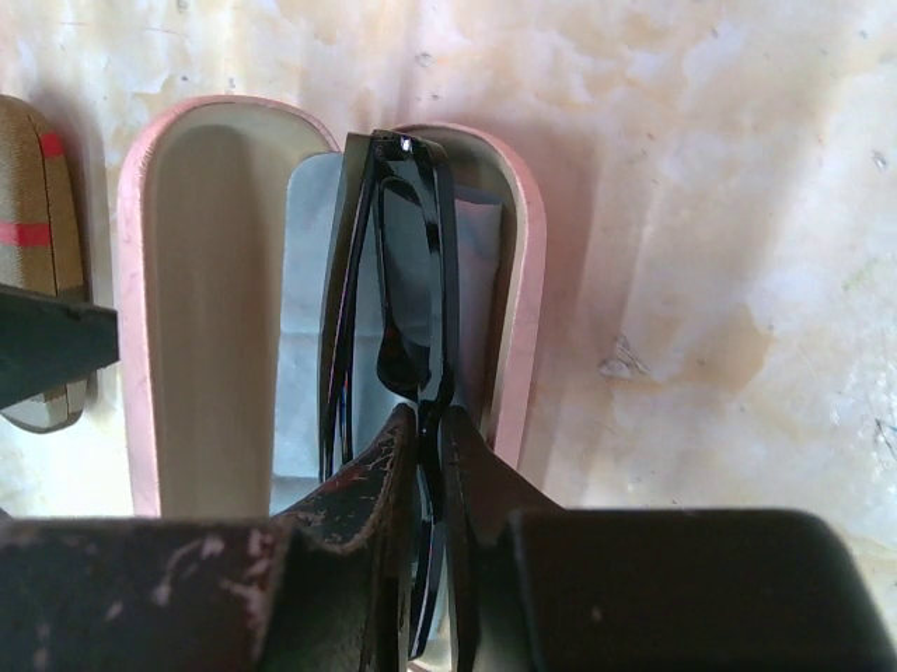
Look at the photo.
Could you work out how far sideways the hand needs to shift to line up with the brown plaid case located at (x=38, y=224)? left by 16.9 cm
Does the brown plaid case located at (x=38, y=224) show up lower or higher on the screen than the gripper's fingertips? higher
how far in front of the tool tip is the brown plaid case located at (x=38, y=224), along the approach around 10.5 cm
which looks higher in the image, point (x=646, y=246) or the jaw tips point (x=646, y=246)
